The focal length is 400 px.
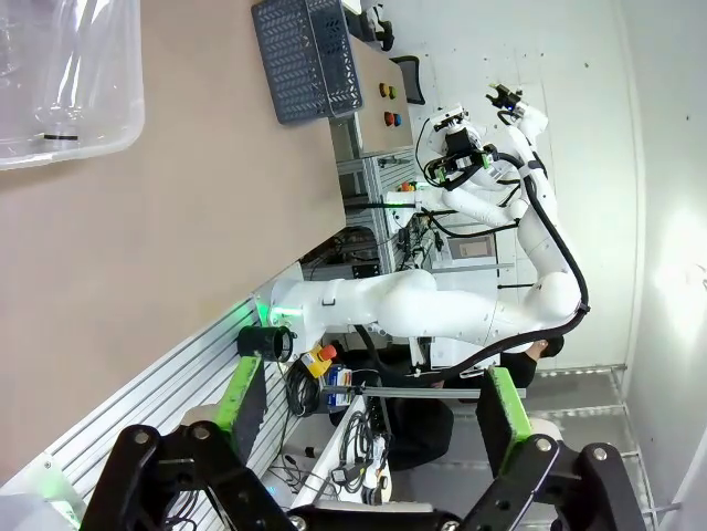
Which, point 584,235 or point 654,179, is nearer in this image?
point 654,179

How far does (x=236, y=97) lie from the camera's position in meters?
0.677

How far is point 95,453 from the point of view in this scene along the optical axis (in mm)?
494

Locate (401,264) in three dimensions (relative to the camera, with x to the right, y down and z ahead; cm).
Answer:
(27.3, -3.6, 226.4)

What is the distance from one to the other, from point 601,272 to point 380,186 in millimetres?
2649

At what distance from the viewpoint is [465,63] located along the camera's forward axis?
3245 millimetres

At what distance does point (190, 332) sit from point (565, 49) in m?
3.819

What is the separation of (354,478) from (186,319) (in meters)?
0.826

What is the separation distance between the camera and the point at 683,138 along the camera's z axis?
7.415ft

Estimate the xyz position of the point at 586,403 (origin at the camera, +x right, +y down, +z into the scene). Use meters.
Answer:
(2.328, 1.320, 3.395)

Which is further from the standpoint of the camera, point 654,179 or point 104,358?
point 654,179

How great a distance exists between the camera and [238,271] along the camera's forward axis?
67.6cm

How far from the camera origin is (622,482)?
0.074m

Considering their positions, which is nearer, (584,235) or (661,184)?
(661,184)

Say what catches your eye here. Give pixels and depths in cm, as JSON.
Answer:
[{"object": "table", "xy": [199, 220], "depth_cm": 58.8}]

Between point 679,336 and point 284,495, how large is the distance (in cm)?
320.9

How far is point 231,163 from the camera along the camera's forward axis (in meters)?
0.667

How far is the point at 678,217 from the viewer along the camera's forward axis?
246.9 cm
